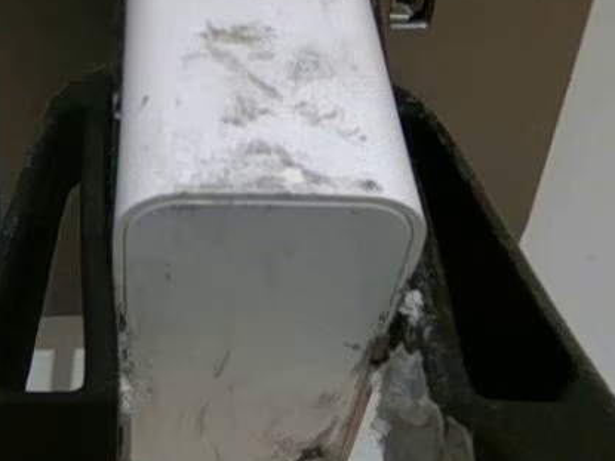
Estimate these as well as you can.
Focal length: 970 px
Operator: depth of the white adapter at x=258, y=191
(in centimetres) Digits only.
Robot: 9.1
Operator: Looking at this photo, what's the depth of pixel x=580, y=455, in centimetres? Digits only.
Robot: 8.1
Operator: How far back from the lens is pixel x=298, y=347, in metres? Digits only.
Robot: 0.106
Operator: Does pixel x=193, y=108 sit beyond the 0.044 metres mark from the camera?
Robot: yes
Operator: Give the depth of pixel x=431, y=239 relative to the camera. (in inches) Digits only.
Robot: 4.1
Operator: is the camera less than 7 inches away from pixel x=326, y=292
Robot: yes
